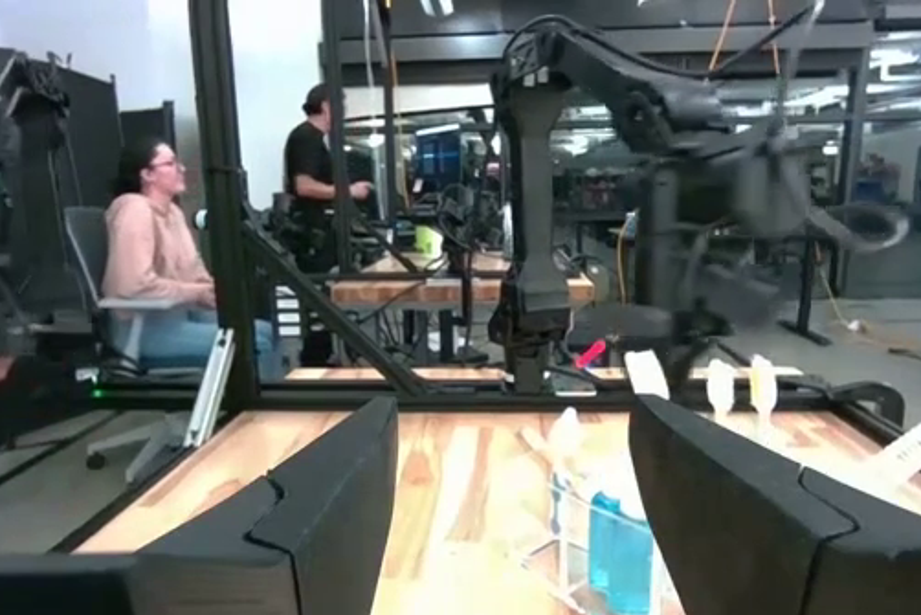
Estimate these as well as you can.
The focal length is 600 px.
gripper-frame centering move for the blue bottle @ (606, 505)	77 millimeters right, then 186 millimeters down.
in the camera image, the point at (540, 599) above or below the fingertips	Below.
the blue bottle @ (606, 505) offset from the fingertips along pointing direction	224 millimeters.
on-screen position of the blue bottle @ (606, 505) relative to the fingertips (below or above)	Below.
